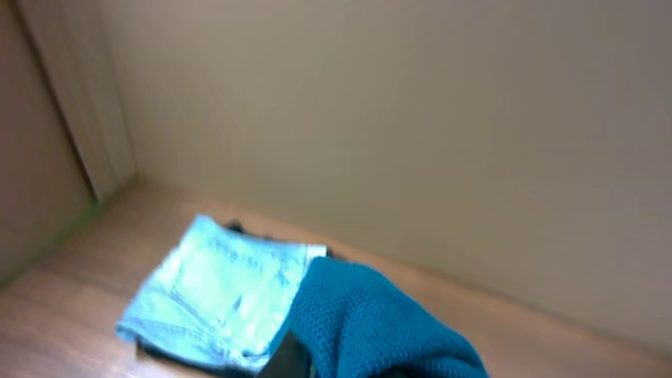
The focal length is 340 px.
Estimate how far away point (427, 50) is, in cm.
44.2
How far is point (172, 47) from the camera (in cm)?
55.0
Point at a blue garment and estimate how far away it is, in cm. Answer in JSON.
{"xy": [208, 309], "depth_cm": 51.2}
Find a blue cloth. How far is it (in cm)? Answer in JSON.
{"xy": [368, 332], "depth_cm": 7.0}
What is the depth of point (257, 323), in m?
0.510
